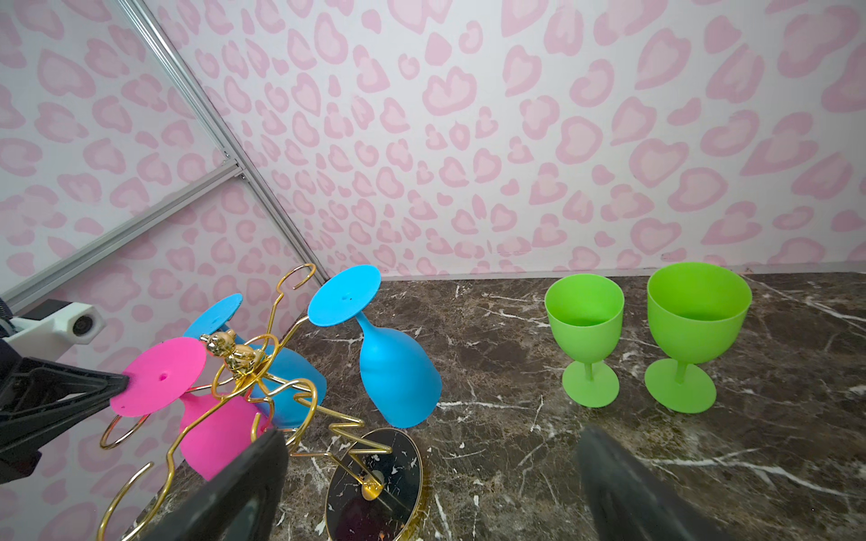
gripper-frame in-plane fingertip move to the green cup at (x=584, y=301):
Right 0.206 metres, then down 0.123 metres.
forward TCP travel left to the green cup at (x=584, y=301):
0.274 metres.
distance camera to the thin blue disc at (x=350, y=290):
0.297 metres.
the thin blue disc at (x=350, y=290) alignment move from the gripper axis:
Left 0.075 metres, then down 0.061 metres.
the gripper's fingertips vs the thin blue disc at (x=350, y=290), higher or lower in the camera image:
Lower.
